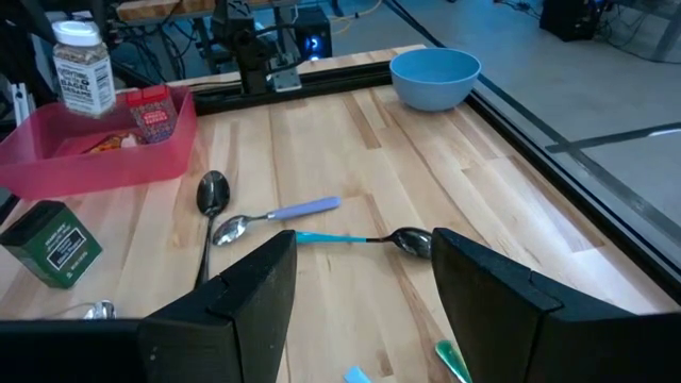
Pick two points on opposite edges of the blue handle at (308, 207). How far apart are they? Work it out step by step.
Actual span ≈ 9.1 cm
Edges: (268, 217), (340, 200)
Span in pixels = √((340 − 268)² + (217 − 200)²) = 74 px
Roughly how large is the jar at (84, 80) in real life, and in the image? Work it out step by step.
Actual span ≈ 10.3 cm
Edges: (75, 22), (91, 116)
Span in pixels = √((91 − 75)² + (116 − 22)²) = 95 px
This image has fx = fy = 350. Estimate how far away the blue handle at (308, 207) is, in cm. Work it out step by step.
Depth = focal length × actual span ÷ span in pixels = 350 × 9.1 ÷ 74 = 43.0 cm
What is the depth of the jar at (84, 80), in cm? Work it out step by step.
Depth = focal length × actual span ÷ span in pixels = 350 × 10.3 ÷ 95 = 37.9 cm
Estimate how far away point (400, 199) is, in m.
0.446
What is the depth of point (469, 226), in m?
0.405
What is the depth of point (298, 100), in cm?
67.1
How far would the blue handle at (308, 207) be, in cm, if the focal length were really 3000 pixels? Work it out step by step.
Depth = focal length × actual span ÷ span in pixels = 3000 × 9.1 ÷ 74 = 368.9 cm
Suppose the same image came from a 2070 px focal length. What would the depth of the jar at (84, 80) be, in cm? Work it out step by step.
Depth = focal length × actual span ÷ span in pixels = 2070 × 10.3 ÷ 95 = 224.4 cm
